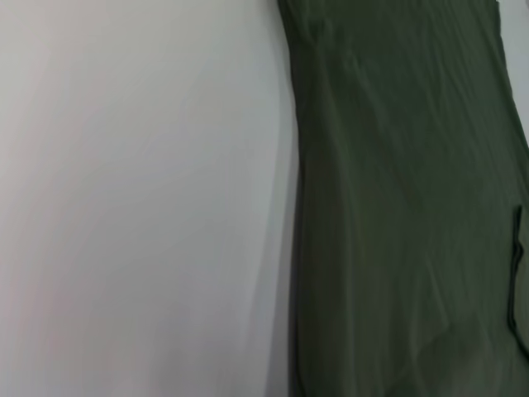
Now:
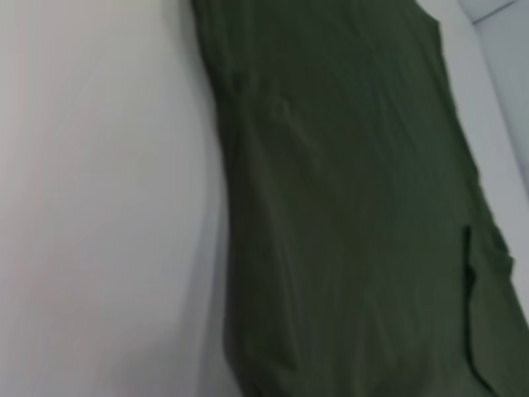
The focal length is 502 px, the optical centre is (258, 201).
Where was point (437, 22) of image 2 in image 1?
[497, 3]
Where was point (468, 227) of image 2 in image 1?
[519, 207]
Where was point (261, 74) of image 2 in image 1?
[335, 26]
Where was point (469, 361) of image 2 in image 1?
[513, 332]
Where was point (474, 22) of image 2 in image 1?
out of view
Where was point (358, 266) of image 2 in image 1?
[415, 222]
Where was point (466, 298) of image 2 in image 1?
[513, 272]
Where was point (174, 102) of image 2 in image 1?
[258, 40]
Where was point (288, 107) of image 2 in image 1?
[358, 61]
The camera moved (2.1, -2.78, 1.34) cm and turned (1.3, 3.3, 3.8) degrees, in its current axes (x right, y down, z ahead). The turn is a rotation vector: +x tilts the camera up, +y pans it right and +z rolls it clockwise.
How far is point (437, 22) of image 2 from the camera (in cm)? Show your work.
In image 1: (497, 3)
Lens distortion: small
With the camera's turn undone = (497, 3) rotated by (-1.3, -3.3, -3.8) degrees = (448, 7)
Parallax in y = 7 - 22 = -15 px
Pixels from centre = 7 - 201 = -194 px
Depth = (focal length * move down - pixels from centre * move ahead) / parallax = (502 * (-2.78) - (-194) * 1.34) / (-15) = (-1395.56 - (-259.96)) / (-15) = -1135.6 / (-15) = 75.7 cm
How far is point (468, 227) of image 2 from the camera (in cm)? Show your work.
In image 1: (519, 207)
Lens distortion: small
With the camera's turn undone = (519, 207) rotated by (-1.3, -3.3, -3.8) degrees = (484, 202)
Parallax in y = 202 - 227 = -25 px
Pixels from centre = 202 - 201 = 1 px
Depth = (focal length * move down - pixels from centre * move ahead) / parallax = (502 * (-2.78) - 1 * 1.34) / (-25) = (-1395.56 - 1.34) / (-25) = -1396.9 / (-25) = 55.9 cm
